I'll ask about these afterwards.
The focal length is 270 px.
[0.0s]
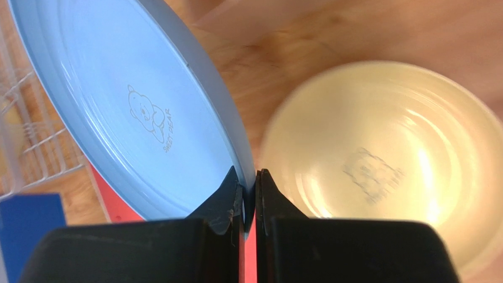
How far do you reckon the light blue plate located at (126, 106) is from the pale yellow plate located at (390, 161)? About 8.6 in
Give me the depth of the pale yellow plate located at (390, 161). About 9.4 in
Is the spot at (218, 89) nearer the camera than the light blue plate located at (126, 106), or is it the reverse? The spot at (218, 89)
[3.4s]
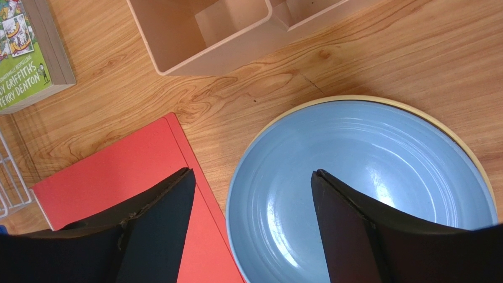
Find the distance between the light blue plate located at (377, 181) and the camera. About 8.7 in
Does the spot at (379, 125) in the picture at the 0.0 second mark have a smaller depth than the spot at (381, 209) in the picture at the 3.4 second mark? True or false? False
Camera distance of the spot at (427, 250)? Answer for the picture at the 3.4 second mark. About 1.9 in
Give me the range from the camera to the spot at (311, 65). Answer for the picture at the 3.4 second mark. About 9.0 in
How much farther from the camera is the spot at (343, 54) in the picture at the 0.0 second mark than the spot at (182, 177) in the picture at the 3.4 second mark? 4.8 in
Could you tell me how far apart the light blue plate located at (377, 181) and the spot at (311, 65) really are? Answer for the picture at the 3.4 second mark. About 4.3 in
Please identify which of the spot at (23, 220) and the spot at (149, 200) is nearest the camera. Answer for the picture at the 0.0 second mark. The spot at (149, 200)
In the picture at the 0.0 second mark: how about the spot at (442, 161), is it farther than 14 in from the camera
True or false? False
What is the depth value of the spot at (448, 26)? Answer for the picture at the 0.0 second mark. About 8.4 in
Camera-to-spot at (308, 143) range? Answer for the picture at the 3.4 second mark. About 8.9 in
